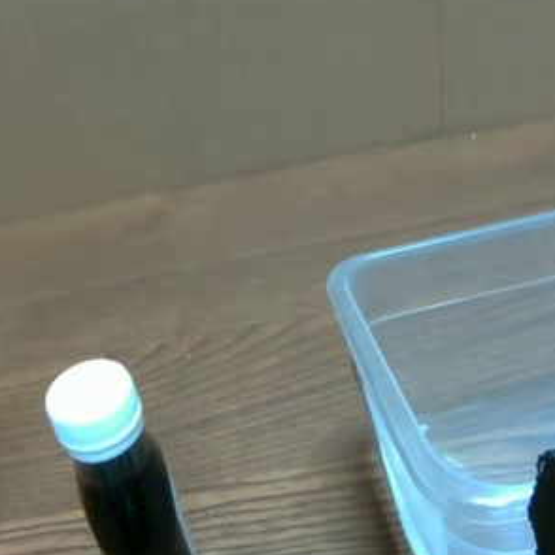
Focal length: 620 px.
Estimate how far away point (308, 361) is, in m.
0.364
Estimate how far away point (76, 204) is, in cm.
62.3
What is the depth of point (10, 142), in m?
0.587
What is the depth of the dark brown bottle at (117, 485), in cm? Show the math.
Real size ~ 3.0 cm
Opposite edges: (82, 499), (167, 467)
Size in the image = sqrt((167 - 82)**2 + (499 - 467)**2) = 91 px
Distance = focal length * real size / size in the image = 620 * 3.0 / 91 = 20.4 cm
